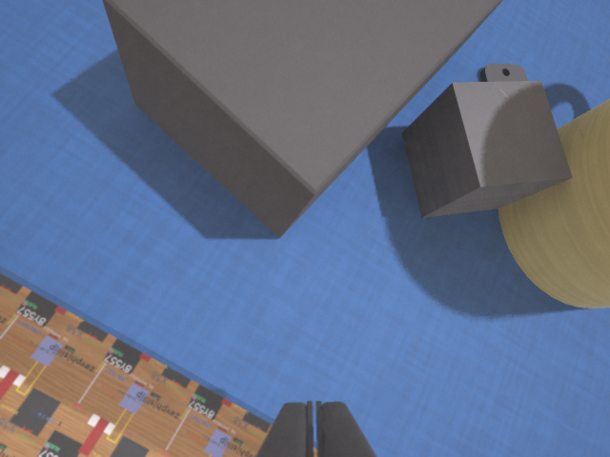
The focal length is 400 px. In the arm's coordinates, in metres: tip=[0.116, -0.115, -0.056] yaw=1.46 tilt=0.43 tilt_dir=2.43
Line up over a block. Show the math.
Block: at (484, 148)
Spot straight below the gripper: (280, 385)
Gap right in the image ≈ 0.060 m
Gap up in the image ≈ 0.072 m
Image right, in the arm's axes = (cos(yaw), sin(yaw)) = (cos(1.46), sin(1.46)) = (0.111, 0.994)
Image up, in the arm's axes = (-sin(yaw), cos(yaw)) = (-0.994, 0.111)
Move = gap right × image right + gap up × image up = 0.060 × (0.111, 0.994) + 0.072 × (-0.994, 0.111) = (-0.065, 0.068) m
Target = tip + move = (0.116, -0.115) + (-0.065, 0.068) = (0.051, -0.047) m
Length of the move = √((-0.065)² + 0.068²) = 0.094 m
Lined up before the move (within 0.02 m)? 0.094 ≥ 0.02, so no
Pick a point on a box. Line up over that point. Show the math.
Box: at (283, 83)
Spot straight below the gripper: (280, 385)
Gap right in the image ≈ -0.008 m
Gap up in the image ≈ 0.078 m
Image right, in the arm's axes = (cos(yaw), sin(yaw)) = (cos(1.46), sin(1.46)) = (0.111, 0.994)
Image up, in the arm's axes = (-sin(yaw), cos(yaw)) = (-0.994, 0.111)
Move = gap right × image right + gap up × image up = -0.008 × (0.111, 0.994) + 0.078 × (-0.994, 0.111) = (-0.078, 0.001) m
Target = tip + move = (0.116, -0.115) + (-0.078, 0.001) = (0.038, -0.114) m
Length of the move = √((-0.078)² + 0.001²) = 0.078 m
Lined up before the move (within 0.02 m)? 0.078 ≥ 0.02, so no
